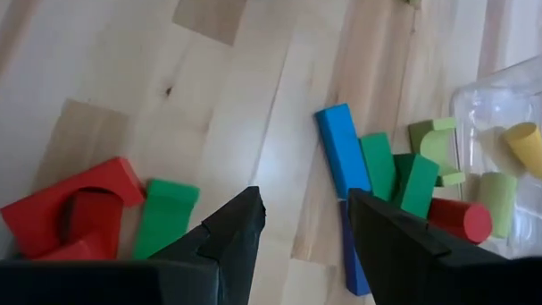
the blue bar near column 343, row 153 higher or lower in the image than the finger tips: higher
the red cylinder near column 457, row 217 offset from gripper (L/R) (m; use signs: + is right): 0.13
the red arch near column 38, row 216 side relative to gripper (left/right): left
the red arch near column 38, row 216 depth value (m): 0.15
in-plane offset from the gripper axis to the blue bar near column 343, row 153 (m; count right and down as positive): [0.04, 0.03]
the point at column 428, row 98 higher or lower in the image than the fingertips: higher
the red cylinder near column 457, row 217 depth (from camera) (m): 0.22
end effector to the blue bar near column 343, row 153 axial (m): 0.12
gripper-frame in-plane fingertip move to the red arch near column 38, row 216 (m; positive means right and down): [-0.13, 0.03]
